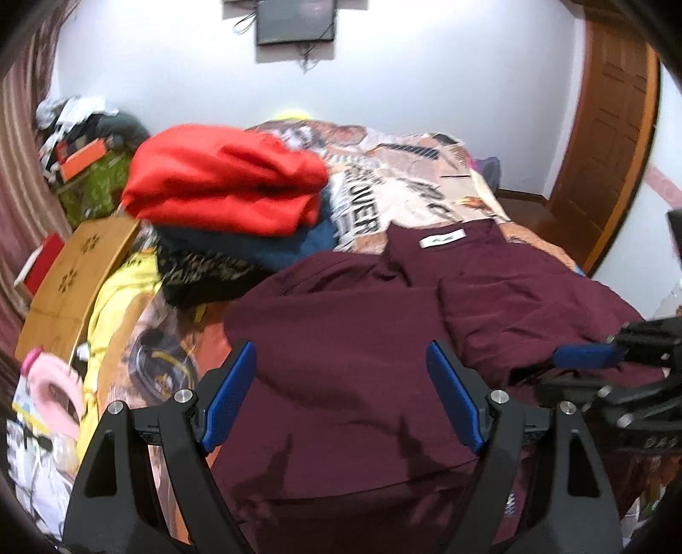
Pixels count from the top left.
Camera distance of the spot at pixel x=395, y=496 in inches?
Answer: roughly 4.7 inches
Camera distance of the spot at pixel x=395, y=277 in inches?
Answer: roughly 11.8 inches
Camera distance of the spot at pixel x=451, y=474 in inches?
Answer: roughly 4.9 inches
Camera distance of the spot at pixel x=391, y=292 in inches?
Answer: roughly 10.9 inches
